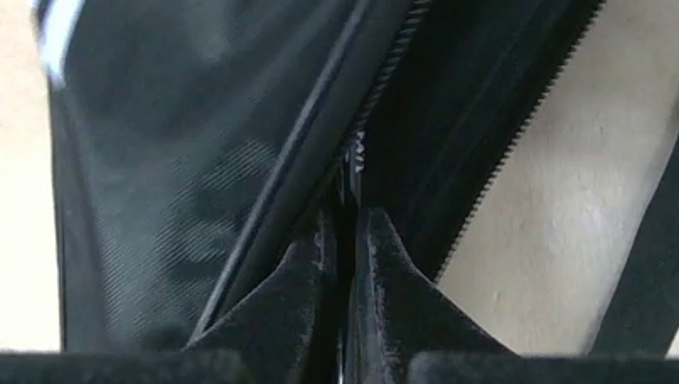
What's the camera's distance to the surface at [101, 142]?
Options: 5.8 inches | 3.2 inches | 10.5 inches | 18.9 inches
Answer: 5.8 inches
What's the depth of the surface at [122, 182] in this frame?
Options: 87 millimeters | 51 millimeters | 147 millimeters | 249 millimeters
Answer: 147 millimeters
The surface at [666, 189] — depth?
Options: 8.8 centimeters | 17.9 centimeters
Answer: 17.9 centimeters
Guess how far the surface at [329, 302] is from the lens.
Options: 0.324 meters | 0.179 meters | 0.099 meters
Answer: 0.099 meters
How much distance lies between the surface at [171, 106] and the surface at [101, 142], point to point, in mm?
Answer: 19 millimeters
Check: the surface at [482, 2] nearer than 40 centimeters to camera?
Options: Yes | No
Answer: Yes
